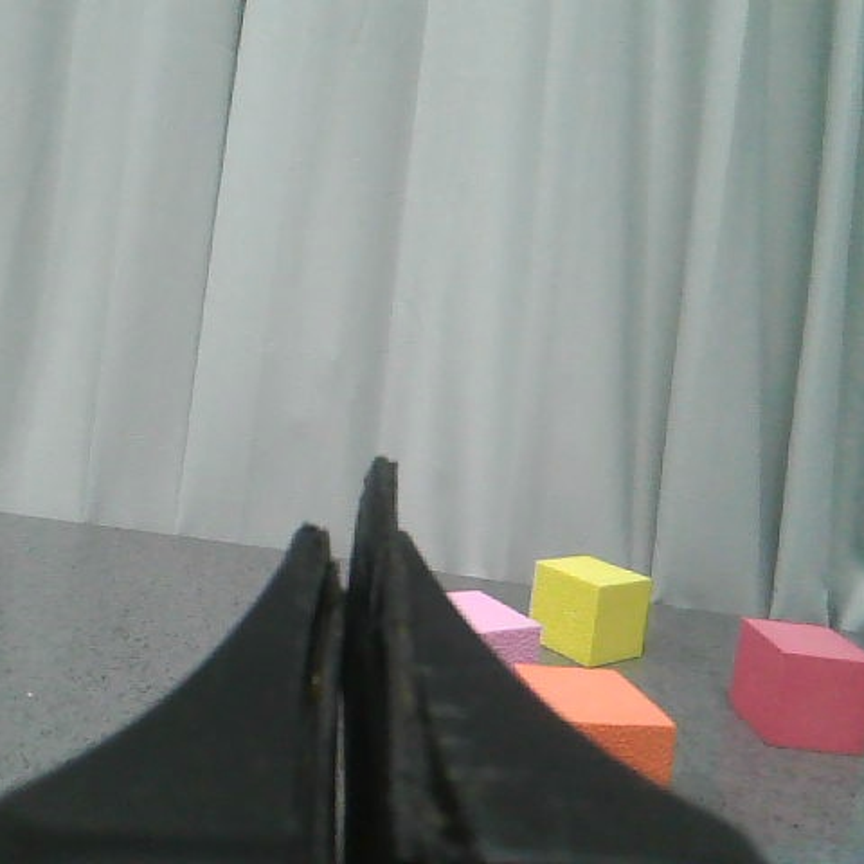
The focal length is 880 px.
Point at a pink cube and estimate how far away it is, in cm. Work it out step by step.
Location: (805, 684)
Edge pixels: (795, 748), (814, 626)
Apparent size = √((814 - 795)² + (748 - 626)²) = 123 px
Actual size ≈ 8.0 cm
Distance = focal length × actual size / apparent size = 880 × 8.0 / 123 = 57.2 cm
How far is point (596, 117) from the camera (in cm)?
77.4
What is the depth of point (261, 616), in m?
0.095
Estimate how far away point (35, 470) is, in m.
0.842
